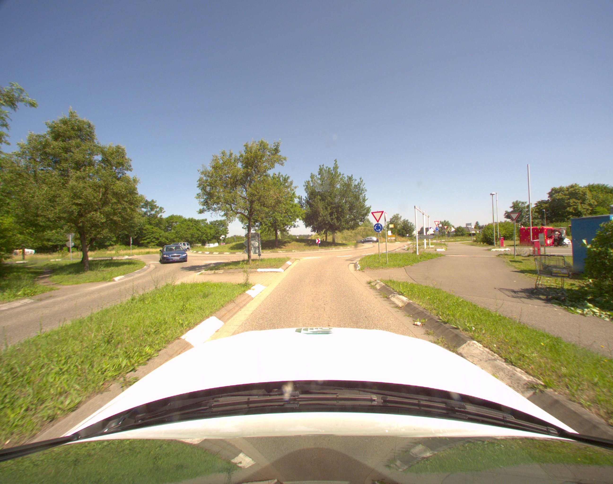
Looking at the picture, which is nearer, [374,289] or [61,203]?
[374,289]

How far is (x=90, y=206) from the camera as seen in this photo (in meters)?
13.7

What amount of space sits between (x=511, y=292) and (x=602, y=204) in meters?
84.6

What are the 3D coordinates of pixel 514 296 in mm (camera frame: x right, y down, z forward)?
(5625, 1510, 6334)

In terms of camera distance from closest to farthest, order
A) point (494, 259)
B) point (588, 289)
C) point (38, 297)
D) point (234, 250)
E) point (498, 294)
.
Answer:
point (588, 289) < point (498, 294) < point (38, 297) < point (494, 259) < point (234, 250)

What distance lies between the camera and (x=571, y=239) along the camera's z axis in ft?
29.1

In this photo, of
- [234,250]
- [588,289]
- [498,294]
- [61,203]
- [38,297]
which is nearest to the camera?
[588,289]

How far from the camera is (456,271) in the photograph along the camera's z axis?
34.5ft

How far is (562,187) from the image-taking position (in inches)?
2077

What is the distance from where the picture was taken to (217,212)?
12.1m

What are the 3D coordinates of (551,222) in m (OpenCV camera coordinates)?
(56.67, -4.15, 53.97)

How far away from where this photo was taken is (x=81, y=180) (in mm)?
12075

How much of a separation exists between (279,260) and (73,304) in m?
9.68

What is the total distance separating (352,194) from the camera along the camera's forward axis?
98.2 feet

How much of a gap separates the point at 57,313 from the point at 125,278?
23.2ft

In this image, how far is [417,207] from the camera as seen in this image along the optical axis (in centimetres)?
1900

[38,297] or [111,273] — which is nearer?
[38,297]

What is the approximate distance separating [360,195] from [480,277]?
69.3 ft

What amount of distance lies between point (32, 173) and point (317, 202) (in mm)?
22508

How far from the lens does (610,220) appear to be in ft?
18.9

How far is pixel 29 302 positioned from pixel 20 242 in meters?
7.83

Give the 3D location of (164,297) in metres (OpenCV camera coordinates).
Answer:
(-3.38, 1.29, 5.29)

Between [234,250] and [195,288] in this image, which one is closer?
[195,288]
